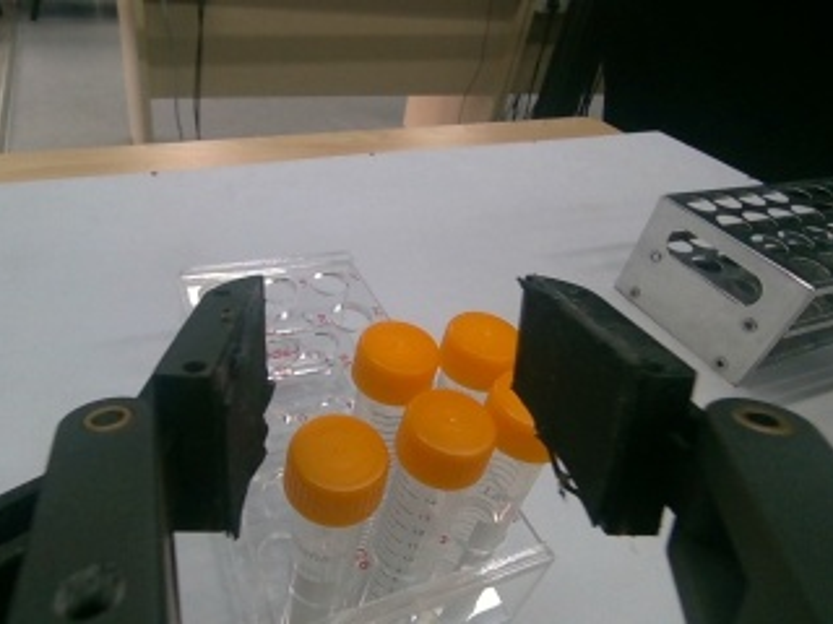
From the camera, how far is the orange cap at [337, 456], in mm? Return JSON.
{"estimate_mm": 113}
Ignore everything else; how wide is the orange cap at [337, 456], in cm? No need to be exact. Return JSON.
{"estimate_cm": 2}
